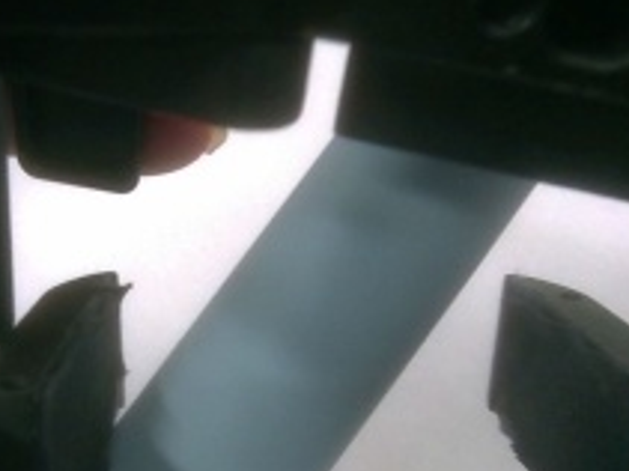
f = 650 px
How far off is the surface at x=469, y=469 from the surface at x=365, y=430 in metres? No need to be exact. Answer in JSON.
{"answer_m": 0.03}
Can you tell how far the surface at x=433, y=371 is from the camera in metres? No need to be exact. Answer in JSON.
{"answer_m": 0.17}
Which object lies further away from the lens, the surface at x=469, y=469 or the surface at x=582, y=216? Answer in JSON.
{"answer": "surface at x=582, y=216"}
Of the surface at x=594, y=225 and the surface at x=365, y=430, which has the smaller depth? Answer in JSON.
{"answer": "surface at x=365, y=430"}
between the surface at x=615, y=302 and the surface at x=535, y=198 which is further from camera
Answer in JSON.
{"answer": "surface at x=535, y=198"}
